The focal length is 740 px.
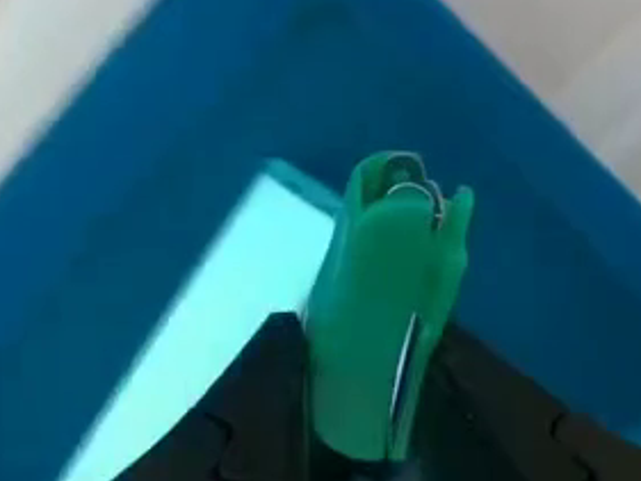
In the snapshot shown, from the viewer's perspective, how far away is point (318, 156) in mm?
230

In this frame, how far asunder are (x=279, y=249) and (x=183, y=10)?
64mm

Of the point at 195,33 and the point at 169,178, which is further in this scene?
the point at 169,178

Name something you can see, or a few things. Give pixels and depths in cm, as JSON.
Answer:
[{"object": "small green stapler", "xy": [382, 299], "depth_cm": 9.5}]

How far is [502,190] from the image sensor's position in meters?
0.226

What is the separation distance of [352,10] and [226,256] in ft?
0.276

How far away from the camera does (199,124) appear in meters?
0.232

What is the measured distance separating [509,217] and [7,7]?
174 millimetres

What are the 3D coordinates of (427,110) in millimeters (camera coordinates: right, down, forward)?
(32, -39, 223)

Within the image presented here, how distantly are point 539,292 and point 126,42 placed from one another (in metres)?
0.144

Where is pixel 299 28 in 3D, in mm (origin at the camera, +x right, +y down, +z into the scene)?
(-6, -65, 222)

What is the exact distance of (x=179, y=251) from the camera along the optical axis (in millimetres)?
243

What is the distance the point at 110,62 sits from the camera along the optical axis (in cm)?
17.0

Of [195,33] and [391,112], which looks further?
[391,112]

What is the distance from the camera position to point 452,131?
22.3 cm

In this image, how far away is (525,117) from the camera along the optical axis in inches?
8.08

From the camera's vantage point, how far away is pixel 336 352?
0.320 ft

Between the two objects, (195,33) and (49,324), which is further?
(49,324)
